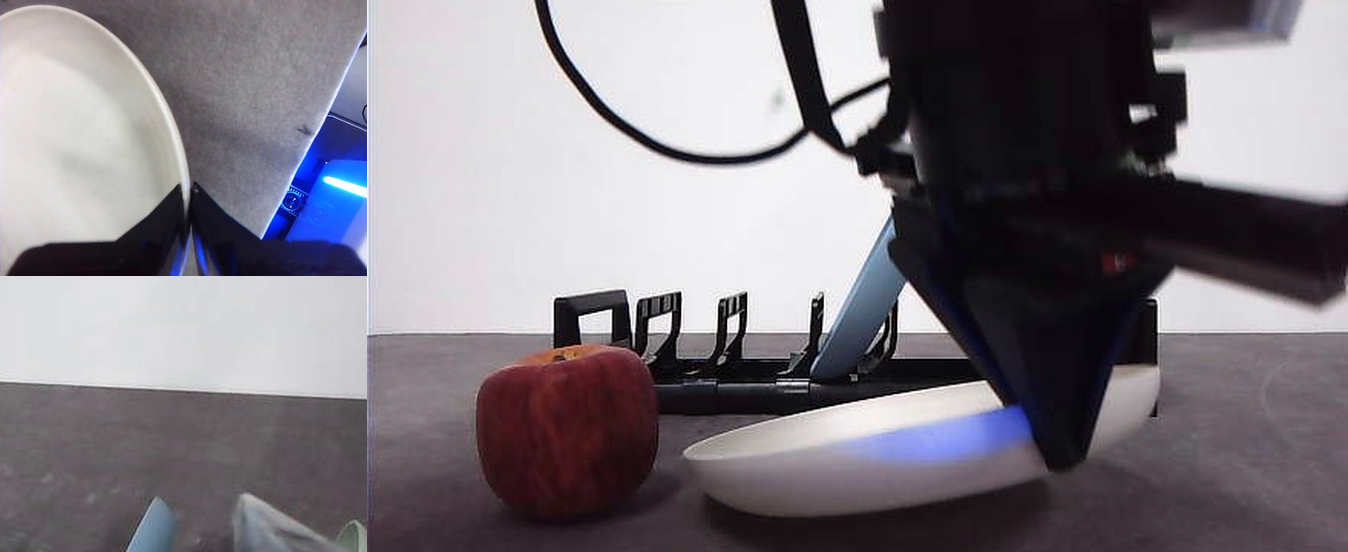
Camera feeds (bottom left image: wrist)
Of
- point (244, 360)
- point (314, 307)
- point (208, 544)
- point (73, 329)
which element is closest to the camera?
point (208, 544)

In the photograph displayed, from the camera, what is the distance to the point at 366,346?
0.788 meters

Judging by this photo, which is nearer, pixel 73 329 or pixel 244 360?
pixel 244 360

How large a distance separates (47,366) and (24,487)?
24.4 centimetres

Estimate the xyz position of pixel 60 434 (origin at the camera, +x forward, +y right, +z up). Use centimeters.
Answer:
(88.2, -17.1, -2.9)

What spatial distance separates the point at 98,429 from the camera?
875mm

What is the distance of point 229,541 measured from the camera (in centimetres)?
68.1

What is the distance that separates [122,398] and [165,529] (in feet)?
1.513

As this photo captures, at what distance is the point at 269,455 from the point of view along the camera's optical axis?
2.536 ft

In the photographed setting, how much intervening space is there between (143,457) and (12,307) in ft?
1.045

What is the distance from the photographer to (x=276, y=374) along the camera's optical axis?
2.803 ft

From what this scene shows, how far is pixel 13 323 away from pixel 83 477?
0.966 ft

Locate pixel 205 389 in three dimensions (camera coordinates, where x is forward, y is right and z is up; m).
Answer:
(0.908, 0.031, 0.035)

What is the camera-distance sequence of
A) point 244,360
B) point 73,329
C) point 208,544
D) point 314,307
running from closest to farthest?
point 208,544, point 314,307, point 244,360, point 73,329

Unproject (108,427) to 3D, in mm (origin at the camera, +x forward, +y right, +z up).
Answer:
(874, -102, -19)

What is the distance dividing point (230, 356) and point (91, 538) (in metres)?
0.309

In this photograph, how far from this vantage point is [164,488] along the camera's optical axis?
2.487ft

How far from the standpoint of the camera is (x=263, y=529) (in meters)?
0.116

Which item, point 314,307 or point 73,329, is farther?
point 73,329

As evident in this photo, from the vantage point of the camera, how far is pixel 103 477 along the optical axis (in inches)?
31.23

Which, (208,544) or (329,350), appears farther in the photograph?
(329,350)

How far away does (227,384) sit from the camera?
2.923 feet

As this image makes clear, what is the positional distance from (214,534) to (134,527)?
0.296ft
